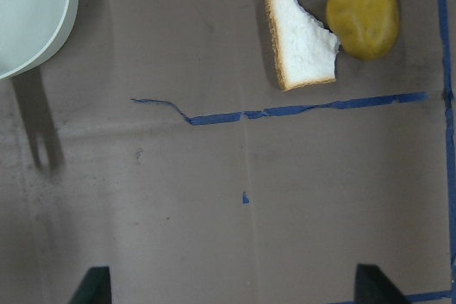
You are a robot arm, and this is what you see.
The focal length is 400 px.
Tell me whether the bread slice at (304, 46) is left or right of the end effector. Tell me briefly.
Going by the photo, right.

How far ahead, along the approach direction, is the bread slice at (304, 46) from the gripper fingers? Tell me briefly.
About 28.6 cm.

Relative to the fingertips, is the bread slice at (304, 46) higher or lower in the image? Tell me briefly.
The bread slice at (304, 46) is higher in the image.

